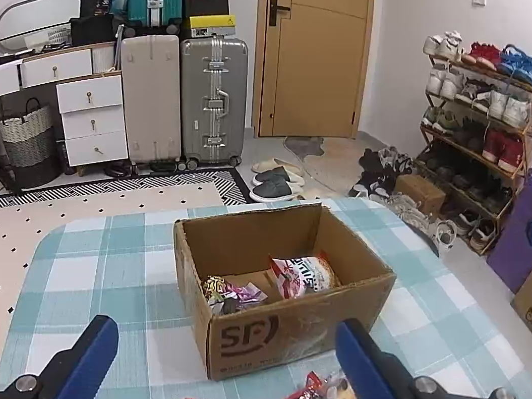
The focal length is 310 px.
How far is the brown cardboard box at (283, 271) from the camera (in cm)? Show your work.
True size ≈ 22.8 cm
Edges: (267, 209), (306, 356)
Size in the image = √((306 - 267)² + (356 - 209)²) = 152 px
Distance = focal length · true size / size in the image = 310 · 22.8 / 152 = 46.5 cm
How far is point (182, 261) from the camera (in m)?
0.426
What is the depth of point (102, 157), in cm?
197.5
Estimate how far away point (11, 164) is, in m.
1.771
